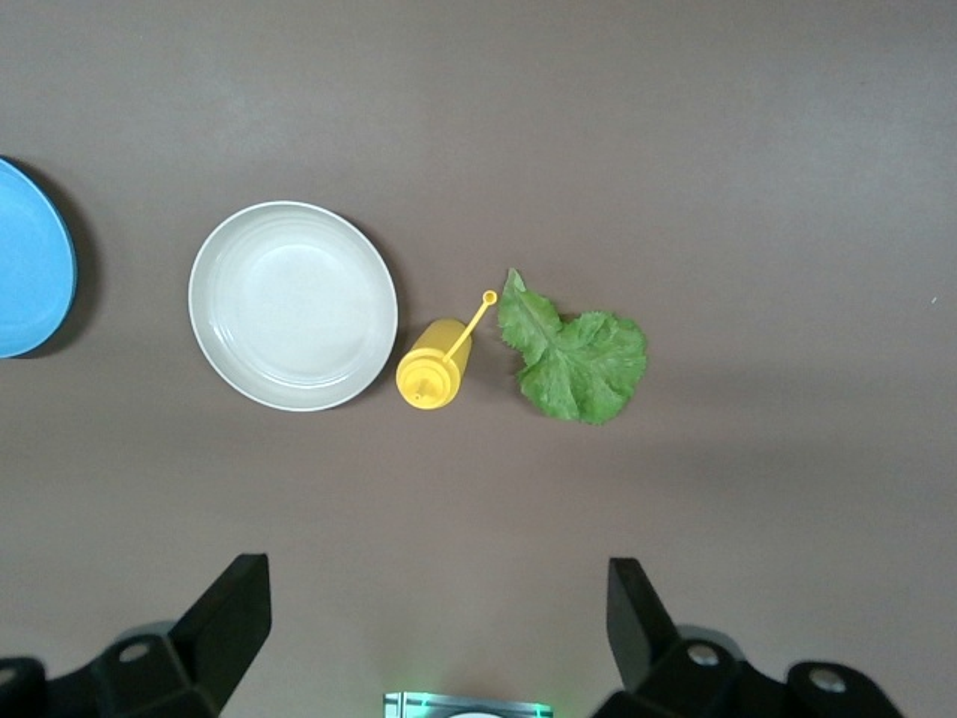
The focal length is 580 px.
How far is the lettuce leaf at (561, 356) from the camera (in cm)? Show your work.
Actual span ≈ 13.9 cm
Edges: (502, 330), (635, 388)
Span in pixels = √((635 - 502)² + (388 - 330)²) = 145 px
Distance = focal length × actual span / span in pixels = 580 × 13.9 / 145 = 55.6 cm
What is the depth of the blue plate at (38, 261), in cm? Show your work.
Actual span ≈ 14.7 cm
Edges: (38, 187), (38, 344)
Span in pixels = 344 - 187 = 157 px
Distance = focal length × actual span / span in pixels = 580 × 14.7 / 157 = 54.3 cm
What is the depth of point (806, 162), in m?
0.506
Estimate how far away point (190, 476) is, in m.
0.611
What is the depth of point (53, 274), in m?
0.549
